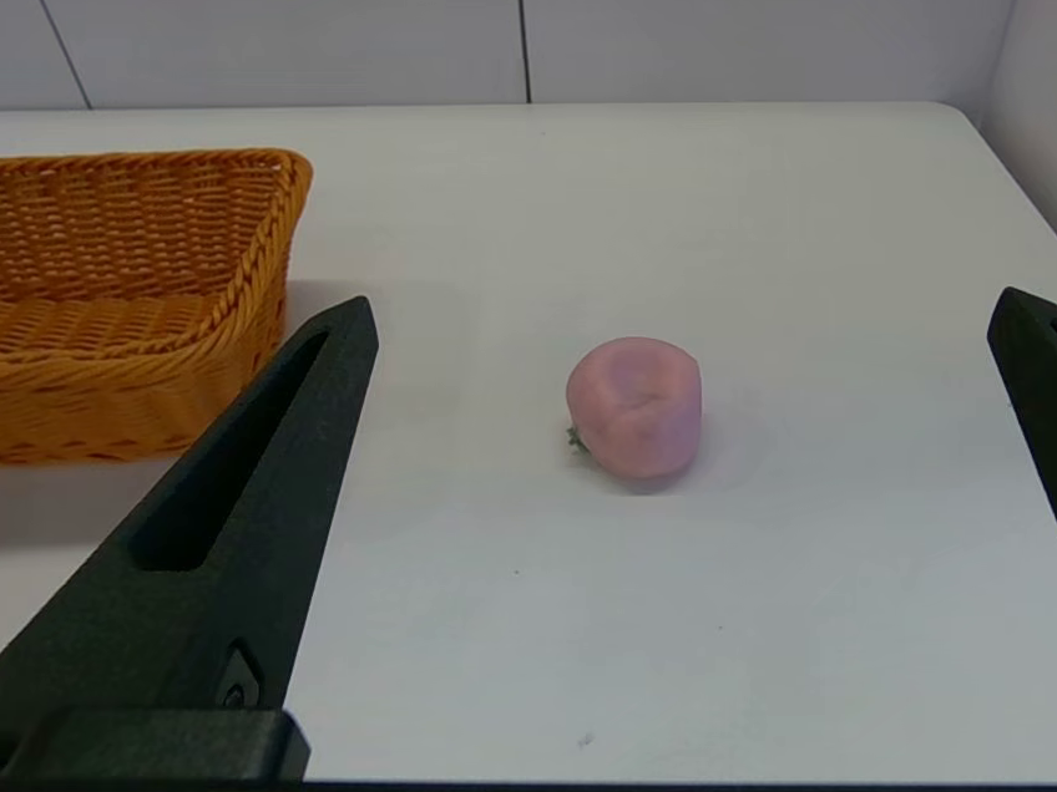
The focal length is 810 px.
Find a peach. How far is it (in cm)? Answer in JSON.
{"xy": [635, 406], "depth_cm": 34.4}
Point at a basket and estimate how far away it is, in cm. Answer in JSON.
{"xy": [46, 298], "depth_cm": 48.1}
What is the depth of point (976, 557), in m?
0.33
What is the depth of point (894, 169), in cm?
59.5
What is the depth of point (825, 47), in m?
0.67
